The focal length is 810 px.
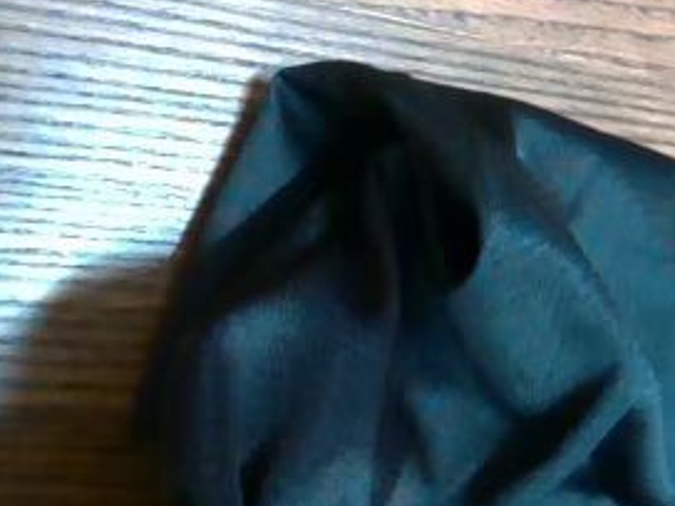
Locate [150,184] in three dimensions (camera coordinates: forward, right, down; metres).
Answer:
(0.148, -0.035, -0.013)

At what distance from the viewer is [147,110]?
0.148 m

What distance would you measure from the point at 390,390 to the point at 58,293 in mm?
66

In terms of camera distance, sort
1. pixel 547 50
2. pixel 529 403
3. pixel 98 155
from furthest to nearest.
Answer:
pixel 547 50 → pixel 529 403 → pixel 98 155

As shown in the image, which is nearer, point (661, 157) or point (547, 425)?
point (547, 425)

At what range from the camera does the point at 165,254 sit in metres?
0.149

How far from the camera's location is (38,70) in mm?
139

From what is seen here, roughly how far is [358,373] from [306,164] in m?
0.042

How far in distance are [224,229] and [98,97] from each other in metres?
0.033

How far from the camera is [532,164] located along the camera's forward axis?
0.575 feet

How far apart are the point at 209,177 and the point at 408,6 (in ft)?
0.187

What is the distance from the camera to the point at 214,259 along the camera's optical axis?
151 millimetres

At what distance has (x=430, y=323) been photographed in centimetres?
16.0

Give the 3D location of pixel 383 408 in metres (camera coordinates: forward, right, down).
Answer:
(0.158, 0.009, 0.030)

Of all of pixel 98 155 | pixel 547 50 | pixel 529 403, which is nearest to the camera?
pixel 98 155

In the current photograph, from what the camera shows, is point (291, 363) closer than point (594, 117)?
Yes

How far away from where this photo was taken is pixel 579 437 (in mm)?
168

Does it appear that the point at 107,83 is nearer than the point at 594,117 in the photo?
Yes

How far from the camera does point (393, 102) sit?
0.522ft

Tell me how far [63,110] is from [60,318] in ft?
0.123

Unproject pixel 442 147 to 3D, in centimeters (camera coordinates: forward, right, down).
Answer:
(15.7, 1.9, -2.0)

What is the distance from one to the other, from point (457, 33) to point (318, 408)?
8.6 cm

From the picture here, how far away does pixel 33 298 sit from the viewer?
0.138 m
